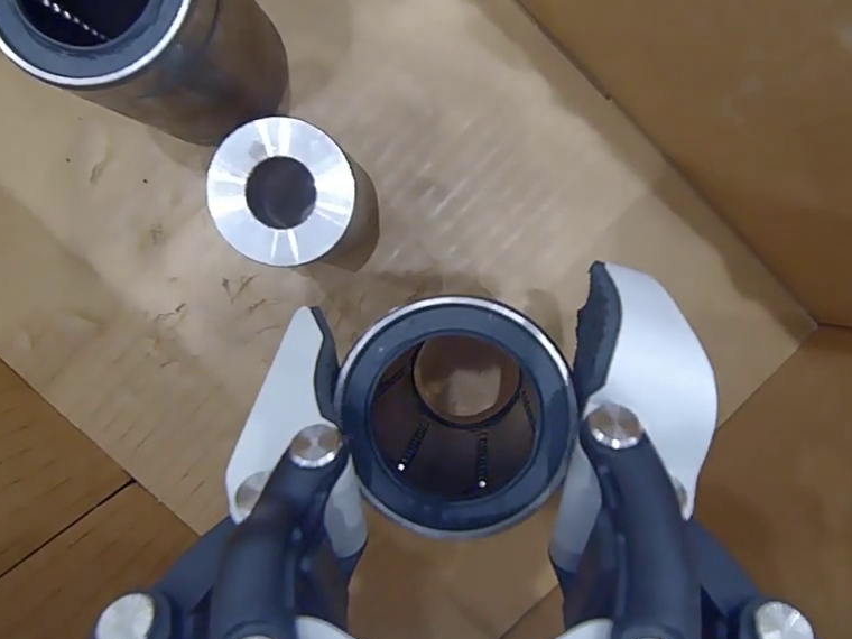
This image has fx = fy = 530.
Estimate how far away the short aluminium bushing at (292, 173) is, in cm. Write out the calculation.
Real size ≈ 3.7 cm
Opposite edges: (291, 267), (294, 118)
Size in pixels = √((294 - 291)² + (267 - 118)²) = 149 px
Distance = focal length · real size / size in pixels = 530 · 3.7 / 149 = 13.2 cm
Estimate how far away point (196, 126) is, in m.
0.154
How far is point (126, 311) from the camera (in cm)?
18.5
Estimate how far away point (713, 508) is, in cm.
16.8
